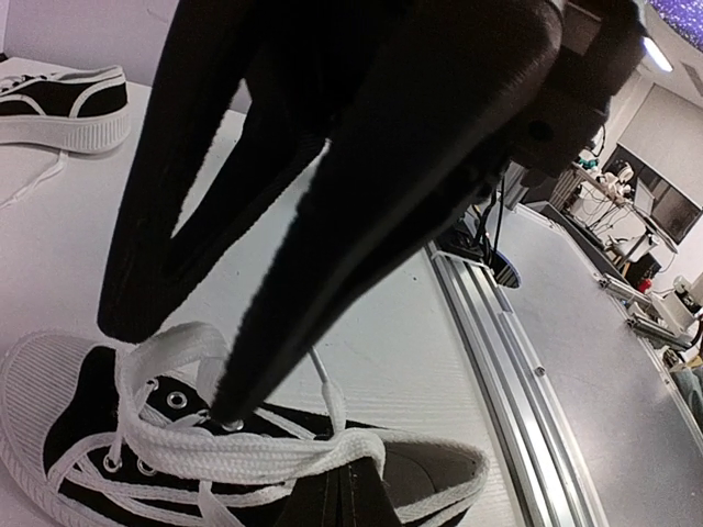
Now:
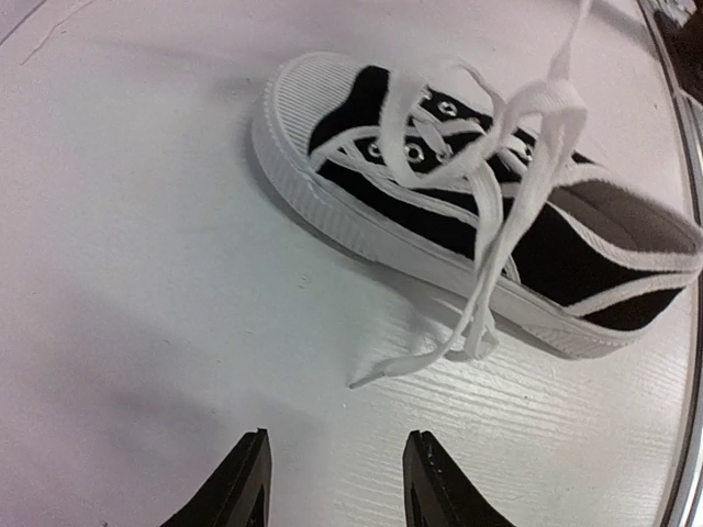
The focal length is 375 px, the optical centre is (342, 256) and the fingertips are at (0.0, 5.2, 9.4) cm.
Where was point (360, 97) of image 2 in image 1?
[89, 392]
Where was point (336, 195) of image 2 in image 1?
[84, 514]
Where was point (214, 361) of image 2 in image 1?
out of view
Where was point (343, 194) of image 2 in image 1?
[89, 513]
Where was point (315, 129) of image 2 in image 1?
[47, 441]
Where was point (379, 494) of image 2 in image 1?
out of view
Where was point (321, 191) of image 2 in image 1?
[68, 509]
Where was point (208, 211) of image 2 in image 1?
out of view
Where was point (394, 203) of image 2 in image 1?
[142, 520]
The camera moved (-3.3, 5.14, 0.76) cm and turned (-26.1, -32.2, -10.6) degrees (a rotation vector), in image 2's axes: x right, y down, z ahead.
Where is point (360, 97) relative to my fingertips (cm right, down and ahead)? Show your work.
In image 1: (89, 392)
Lens distortion: too large to triangulate
Depth: about 17.3 cm
Right of the camera: about 0.9 cm
Down from the camera: about -7.8 cm
From the fingertips = (right, down, depth) - fingertips = (0.9, -7.8, 17.3) - (0.0, 5.2, 9.4) = (0.9, -13.0, 7.9) cm
If I closed now, would that point be between the fingertips? no
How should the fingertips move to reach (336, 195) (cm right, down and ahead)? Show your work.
In image 1: (84, 514)
Lens distortion: too large to triangulate
Depth: about 16.3 cm
Right of the camera = (x - centre x) * depth / focal length = (336 - 342) * 16.3 / 375 = -0.3 cm
Down from the camera = (y - centre y) * depth / focal length = (195 - 256) * 16.3 / 375 = -2.7 cm
From the fingertips = (right, down, depth) - fingertips = (-0.3, -2.7, 16.3) - (0.0, 5.2, 9.4) = (-0.3, -7.9, 6.9) cm
If I closed now, would that point be between the fingertips? no
